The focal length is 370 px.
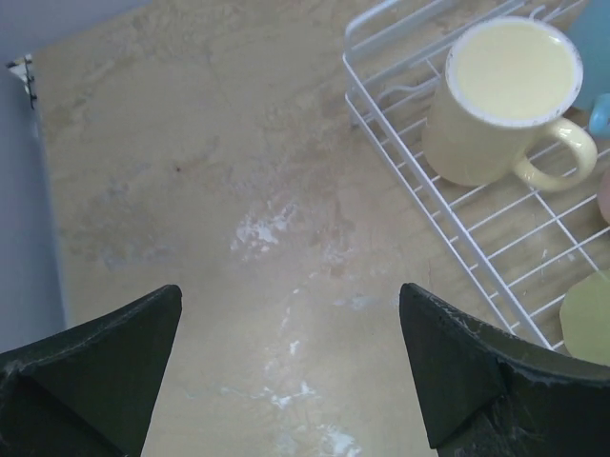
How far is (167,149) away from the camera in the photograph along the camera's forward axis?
41.5 cm

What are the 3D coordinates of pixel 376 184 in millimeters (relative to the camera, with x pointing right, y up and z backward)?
(66, 48, -371)

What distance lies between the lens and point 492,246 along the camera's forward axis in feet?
1.119

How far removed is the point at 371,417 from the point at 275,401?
8.6cm

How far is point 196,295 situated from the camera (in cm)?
37.0

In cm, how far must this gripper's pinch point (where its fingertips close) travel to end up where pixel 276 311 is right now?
21.5

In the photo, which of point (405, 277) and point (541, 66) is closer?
point (541, 66)

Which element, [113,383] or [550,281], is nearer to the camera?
[113,383]

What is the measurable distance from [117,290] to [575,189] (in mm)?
460

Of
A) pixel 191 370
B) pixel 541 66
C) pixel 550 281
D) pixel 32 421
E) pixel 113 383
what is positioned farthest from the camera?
pixel 191 370

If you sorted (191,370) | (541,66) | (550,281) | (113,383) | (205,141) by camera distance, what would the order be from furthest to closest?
1. (205,141)
2. (191,370)
3. (550,281)
4. (541,66)
5. (113,383)

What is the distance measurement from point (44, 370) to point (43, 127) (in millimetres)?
495

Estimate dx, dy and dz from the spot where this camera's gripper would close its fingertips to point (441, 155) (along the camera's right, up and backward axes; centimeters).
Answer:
(11.3, 8.5, -14.4)

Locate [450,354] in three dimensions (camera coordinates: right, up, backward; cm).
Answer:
(3.7, -3.3, -9.7)

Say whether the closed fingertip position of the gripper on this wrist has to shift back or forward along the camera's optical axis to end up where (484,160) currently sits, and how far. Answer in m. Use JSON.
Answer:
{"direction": "forward", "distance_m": 0.120}

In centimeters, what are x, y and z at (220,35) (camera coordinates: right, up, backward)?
(-10.7, 23.6, -44.2)

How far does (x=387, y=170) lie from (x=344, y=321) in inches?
6.07

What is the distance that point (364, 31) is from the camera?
41.1 cm

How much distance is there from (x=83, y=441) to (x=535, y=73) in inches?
11.06

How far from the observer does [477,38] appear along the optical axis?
0.237 metres

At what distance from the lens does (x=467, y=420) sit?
88 mm

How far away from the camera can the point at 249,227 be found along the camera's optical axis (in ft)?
1.244

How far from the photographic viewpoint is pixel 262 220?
37.9 centimetres

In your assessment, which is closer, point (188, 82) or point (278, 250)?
point (278, 250)

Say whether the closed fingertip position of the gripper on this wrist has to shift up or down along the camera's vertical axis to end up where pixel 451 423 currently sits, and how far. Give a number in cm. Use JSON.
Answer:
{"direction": "down", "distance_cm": 2.6}

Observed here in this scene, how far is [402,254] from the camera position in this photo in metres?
0.351

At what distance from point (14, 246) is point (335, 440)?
38.7cm
